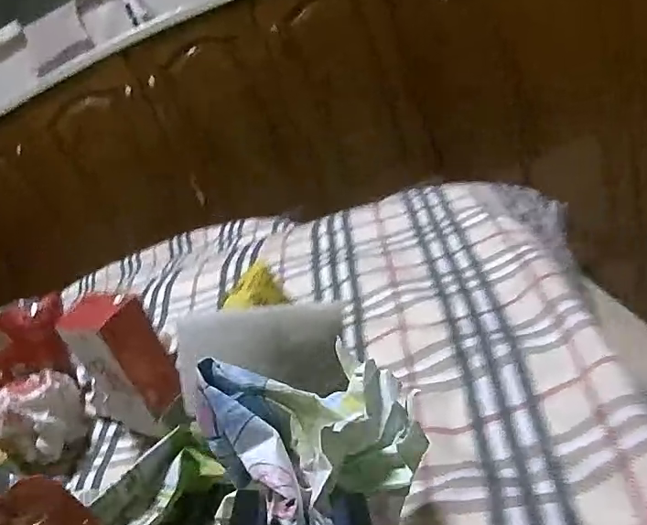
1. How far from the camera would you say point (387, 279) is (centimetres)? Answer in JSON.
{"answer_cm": 36.0}
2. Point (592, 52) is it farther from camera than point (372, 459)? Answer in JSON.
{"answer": true}
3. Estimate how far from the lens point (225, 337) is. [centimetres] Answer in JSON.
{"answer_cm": 25.8}
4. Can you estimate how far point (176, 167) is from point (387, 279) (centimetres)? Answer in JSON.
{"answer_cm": 127.5}
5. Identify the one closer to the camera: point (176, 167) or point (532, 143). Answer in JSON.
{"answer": "point (532, 143)"}
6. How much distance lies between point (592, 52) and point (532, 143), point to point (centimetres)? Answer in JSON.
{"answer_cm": 33.4}
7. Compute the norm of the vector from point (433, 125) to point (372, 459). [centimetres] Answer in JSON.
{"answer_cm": 154.8}
